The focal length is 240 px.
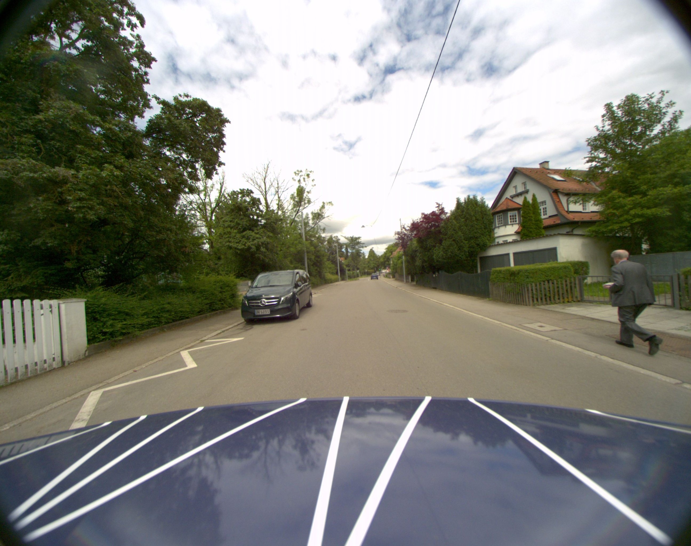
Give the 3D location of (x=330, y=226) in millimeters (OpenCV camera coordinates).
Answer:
(-2399, -7044, 34822)

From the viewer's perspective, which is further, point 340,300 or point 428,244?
point 428,244

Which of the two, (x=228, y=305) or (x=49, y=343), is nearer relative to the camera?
(x=49, y=343)

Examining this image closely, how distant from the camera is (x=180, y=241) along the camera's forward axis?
27.2 ft

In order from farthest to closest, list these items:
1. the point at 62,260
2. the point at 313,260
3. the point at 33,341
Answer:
1. the point at 313,260
2. the point at 62,260
3. the point at 33,341

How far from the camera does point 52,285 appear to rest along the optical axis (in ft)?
19.5

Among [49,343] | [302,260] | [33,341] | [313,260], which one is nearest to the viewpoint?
[49,343]

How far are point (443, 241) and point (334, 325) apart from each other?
41.2 feet

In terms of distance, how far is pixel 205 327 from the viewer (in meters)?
8.63

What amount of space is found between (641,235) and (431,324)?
1243 centimetres

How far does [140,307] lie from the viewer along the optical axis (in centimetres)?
739

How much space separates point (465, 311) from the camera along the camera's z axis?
29.9ft

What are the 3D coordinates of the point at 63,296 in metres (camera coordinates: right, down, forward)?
(-7.53, 0.55, 6.45)

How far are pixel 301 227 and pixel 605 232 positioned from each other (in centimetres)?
2575

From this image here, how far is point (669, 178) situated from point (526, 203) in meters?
8.64

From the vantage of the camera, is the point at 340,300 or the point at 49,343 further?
the point at 340,300

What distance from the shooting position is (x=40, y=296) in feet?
21.3

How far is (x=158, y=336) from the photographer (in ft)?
24.2

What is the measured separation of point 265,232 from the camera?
20377 mm

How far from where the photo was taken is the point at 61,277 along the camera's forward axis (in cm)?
627

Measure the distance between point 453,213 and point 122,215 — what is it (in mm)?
16222

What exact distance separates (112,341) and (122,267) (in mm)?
4502

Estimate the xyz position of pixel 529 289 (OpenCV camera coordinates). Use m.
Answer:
(6.21, 0.46, 8.26)
